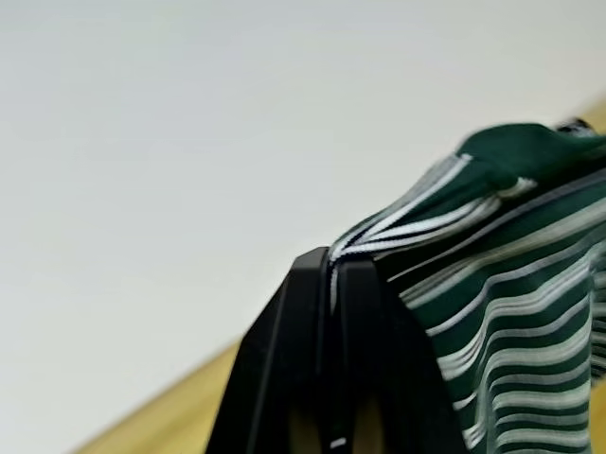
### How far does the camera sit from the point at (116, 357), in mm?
513 mm.

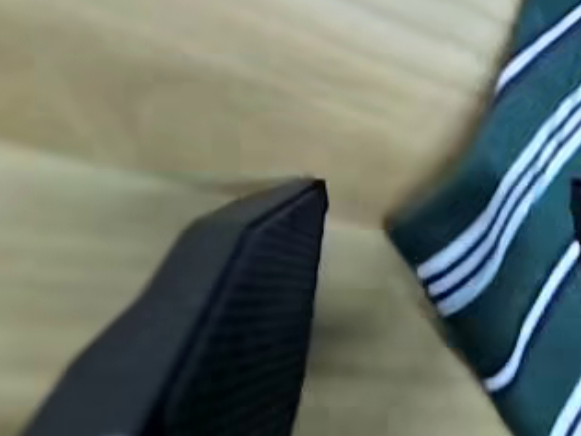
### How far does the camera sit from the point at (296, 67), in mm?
116 mm.

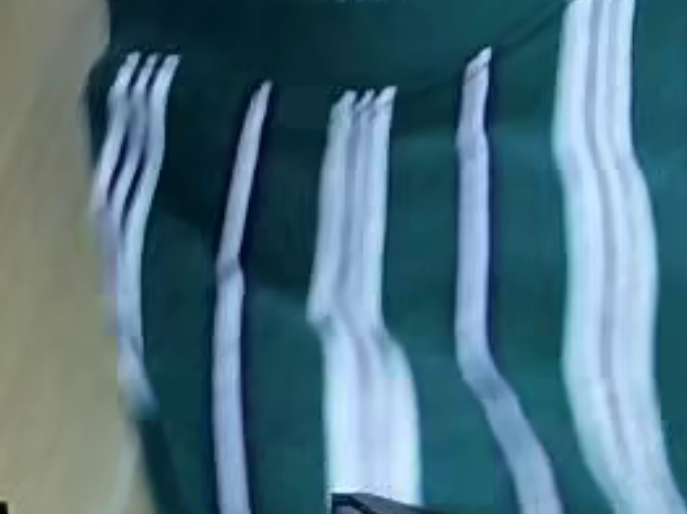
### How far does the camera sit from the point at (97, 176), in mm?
148 mm.

